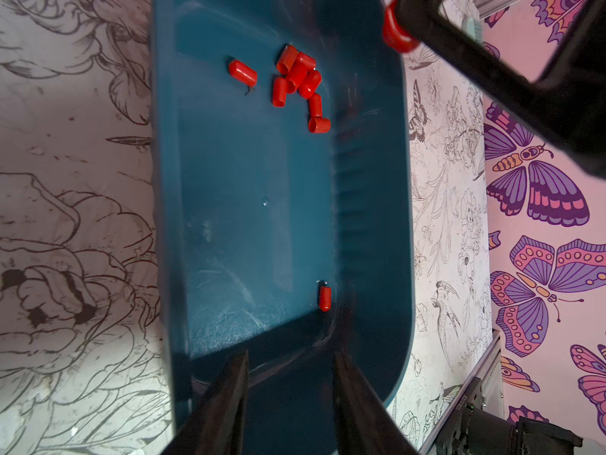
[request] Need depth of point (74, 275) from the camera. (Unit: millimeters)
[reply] 106 mm.
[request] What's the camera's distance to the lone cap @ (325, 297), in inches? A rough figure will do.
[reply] 8 in.
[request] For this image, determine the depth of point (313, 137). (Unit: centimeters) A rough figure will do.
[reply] 21 cm.
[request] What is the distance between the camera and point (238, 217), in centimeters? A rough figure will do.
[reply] 16 cm.
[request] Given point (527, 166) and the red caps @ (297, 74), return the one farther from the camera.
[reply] Point (527, 166).
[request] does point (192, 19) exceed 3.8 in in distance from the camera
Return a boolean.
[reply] True
